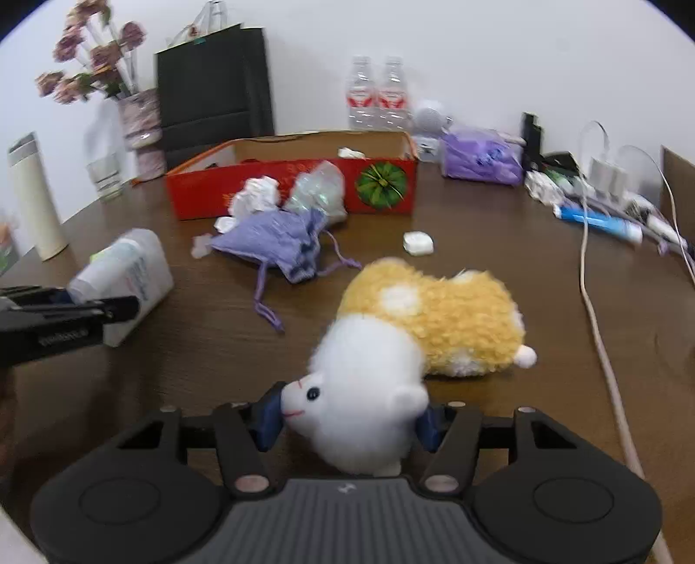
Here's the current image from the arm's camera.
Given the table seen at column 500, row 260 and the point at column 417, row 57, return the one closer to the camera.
The table seen at column 500, row 260.
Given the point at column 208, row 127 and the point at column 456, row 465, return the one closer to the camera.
The point at column 456, row 465.
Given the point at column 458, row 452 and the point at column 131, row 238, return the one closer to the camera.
The point at column 458, row 452.
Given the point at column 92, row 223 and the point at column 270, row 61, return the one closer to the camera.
The point at column 92, row 223.
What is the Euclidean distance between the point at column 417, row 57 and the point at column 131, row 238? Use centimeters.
About 63.7 centimetres.
